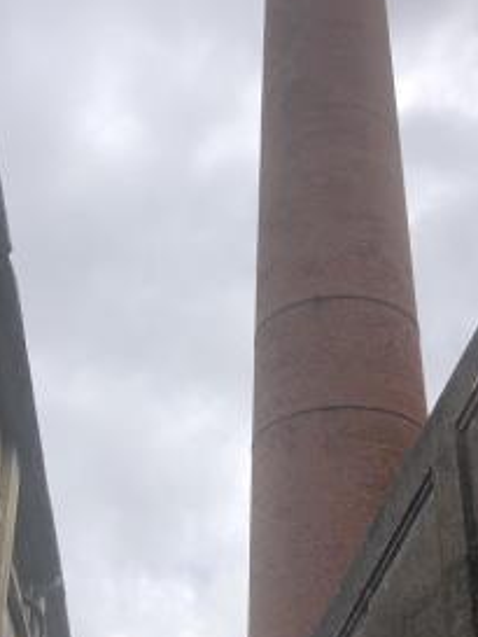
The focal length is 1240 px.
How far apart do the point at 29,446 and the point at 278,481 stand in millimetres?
3477

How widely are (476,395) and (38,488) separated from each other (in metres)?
8.72

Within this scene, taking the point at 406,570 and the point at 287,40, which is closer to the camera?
the point at 406,570

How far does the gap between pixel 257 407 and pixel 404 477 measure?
6.63 m

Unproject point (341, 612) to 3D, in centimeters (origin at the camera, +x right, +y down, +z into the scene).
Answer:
(108, 310, 1294)

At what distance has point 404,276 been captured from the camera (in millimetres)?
19181

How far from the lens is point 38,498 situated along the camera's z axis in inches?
698

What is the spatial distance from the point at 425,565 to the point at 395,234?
9035mm

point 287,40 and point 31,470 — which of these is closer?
point 31,470

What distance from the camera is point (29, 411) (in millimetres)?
15816

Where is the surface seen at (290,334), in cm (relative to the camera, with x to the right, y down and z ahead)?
(76, 25, 1836)

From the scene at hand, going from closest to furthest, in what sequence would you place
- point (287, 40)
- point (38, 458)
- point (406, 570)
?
point (406, 570) → point (38, 458) → point (287, 40)

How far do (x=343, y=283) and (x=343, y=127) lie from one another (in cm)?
304

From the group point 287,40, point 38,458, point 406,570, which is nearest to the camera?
point 406,570

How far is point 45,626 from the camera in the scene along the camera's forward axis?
20.5m

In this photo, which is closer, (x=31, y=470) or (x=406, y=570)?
(x=406, y=570)

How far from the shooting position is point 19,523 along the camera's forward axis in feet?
58.8

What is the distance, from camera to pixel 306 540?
16.4 m

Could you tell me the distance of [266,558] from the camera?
55.2ft

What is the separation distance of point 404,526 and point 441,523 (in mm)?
976

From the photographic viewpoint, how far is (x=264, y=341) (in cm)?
1884

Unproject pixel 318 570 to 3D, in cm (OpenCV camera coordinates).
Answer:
(105, 332, 1621)

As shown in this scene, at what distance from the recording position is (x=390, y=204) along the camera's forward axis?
64.6 feet
